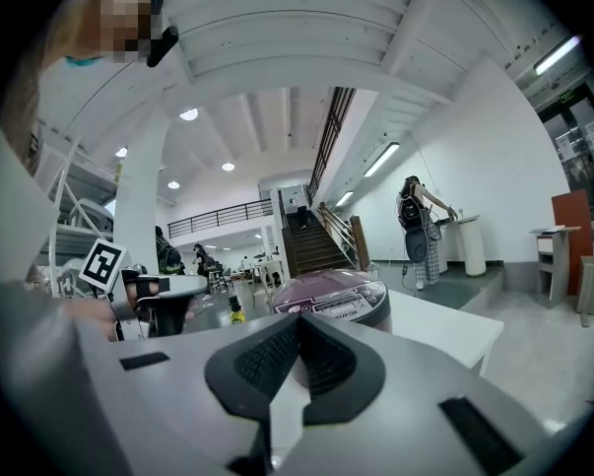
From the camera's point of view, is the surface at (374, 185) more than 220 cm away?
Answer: Yes.
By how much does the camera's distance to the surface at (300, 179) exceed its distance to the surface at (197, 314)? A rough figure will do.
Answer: The gap is 517 cm.
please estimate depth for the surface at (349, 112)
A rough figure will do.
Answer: It's 188 cm away.
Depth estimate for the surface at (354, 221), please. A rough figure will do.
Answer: Roughly 275 cm from the viewpoint.
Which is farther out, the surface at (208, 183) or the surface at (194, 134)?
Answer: the surface at (208, 183)
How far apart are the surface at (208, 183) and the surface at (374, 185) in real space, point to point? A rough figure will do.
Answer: roughly 780 cm
